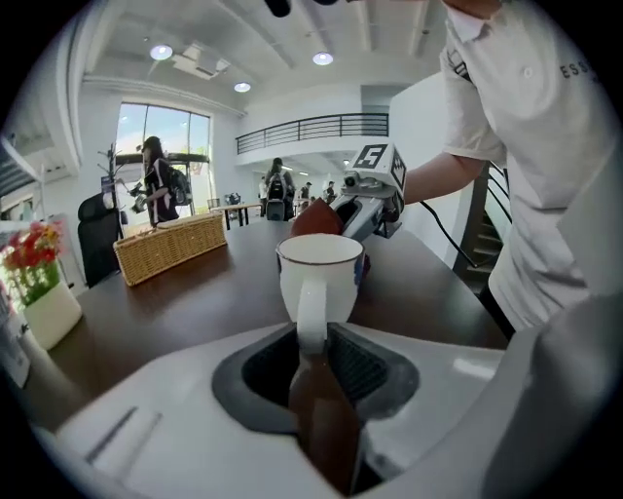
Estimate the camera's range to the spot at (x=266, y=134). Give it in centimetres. About 456.0 centimetres.
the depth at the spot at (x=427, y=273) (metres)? Roughly 0.246 metres from the viewpoint.
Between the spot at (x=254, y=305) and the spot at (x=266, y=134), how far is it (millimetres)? It's about 6407 millimetres.
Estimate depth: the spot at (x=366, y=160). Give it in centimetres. Estimated at 20.6 centimetres.
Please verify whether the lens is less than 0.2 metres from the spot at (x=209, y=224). No
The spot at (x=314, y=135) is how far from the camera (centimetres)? Roughly 412.9 centimetres.
